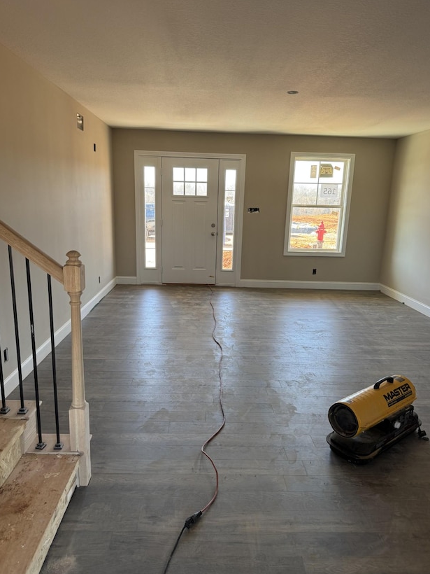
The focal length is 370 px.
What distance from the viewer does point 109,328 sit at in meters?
4.25

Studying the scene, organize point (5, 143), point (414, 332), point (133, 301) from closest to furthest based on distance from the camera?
point (5, 143), point (414, 332), point (133, 301)

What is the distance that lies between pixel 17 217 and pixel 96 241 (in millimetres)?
2271

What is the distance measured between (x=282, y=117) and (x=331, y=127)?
972 millimetres

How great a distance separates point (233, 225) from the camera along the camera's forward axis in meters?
6.32

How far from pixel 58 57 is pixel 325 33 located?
6.47 ft

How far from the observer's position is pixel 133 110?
15.0 feet

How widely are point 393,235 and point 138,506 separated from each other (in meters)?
5.77

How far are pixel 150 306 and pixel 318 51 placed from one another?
3629 mm

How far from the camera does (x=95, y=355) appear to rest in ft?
11.5

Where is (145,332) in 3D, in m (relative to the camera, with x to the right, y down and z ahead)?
(-0.78, 0.51, 4.17)

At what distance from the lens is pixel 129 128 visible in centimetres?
592

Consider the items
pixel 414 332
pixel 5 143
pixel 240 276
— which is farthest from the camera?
pixel 240 276

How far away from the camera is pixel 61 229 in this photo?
12.6 feet

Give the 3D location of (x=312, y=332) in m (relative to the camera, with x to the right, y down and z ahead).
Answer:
(1.14, 0.54, 4.32)

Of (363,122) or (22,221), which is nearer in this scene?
(22,221)

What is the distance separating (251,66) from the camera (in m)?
2.91

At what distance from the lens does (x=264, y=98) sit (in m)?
3.81

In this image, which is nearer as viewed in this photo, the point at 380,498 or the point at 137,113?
the point at 380,498

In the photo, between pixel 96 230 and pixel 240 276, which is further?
pixel 240 276

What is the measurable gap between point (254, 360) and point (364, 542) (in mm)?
1960

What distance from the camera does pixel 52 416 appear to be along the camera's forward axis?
2480 mm

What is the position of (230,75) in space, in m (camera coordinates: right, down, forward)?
(0.13, -1.78, 3.13)
